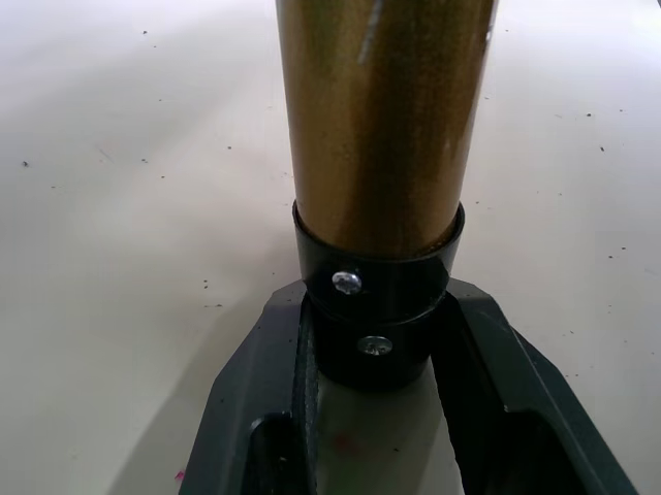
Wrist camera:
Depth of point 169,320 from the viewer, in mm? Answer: 103
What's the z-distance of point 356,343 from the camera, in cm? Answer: 7.9
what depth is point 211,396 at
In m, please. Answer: 0.062
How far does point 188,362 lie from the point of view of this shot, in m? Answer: 0.096
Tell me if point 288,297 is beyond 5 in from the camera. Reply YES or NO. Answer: NO
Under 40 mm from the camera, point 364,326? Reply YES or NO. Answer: NO
